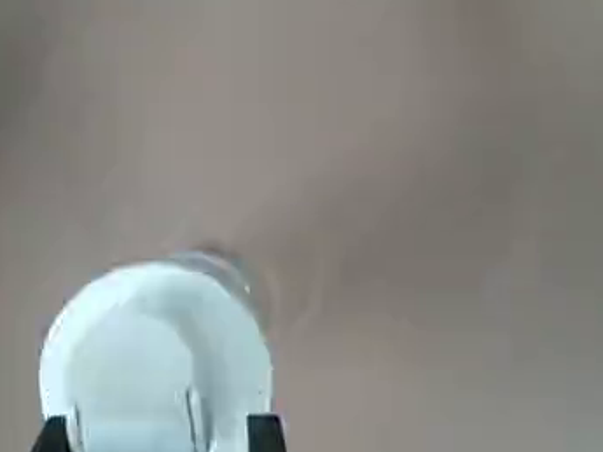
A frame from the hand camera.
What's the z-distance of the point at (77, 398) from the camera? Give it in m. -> ~0.151 metres
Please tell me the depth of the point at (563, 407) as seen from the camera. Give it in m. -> ~0.415 metres
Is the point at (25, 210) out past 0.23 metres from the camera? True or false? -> true
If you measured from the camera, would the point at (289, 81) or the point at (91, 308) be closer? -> the point at (91, 308)
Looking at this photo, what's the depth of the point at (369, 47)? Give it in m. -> ~0.403 metres
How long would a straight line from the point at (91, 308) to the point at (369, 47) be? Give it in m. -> ~0.286 metres
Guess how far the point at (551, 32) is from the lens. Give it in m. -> ~0.413 metres
